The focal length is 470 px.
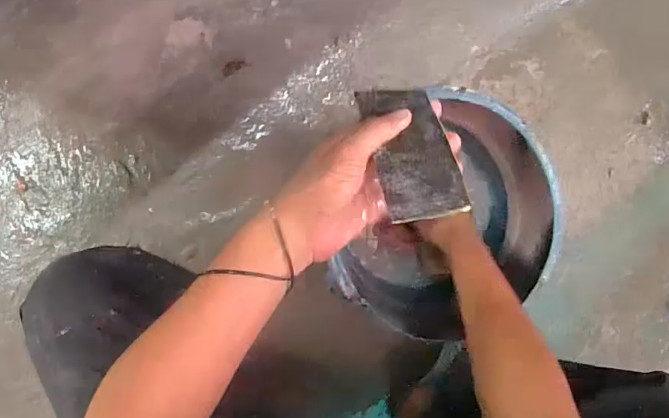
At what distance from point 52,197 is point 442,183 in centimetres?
58.3

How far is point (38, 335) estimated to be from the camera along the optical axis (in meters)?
0.326

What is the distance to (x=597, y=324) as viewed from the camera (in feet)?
2.625

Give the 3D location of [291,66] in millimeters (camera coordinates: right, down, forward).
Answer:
(-60, -205, 645)

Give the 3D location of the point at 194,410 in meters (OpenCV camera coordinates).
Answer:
(-0.102, 0.146, 0.306)

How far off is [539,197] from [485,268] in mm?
108

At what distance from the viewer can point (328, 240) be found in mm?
366

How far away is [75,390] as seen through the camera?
323mm

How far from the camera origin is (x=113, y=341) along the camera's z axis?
0.328 metres

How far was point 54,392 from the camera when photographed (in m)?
0.325

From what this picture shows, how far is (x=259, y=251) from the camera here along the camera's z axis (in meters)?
0.344

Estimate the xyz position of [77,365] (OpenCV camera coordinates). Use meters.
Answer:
(-0.209, 0.124, 0.322)

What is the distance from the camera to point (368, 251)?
60.3 cm

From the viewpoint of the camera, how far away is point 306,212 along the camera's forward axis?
1.100 feet
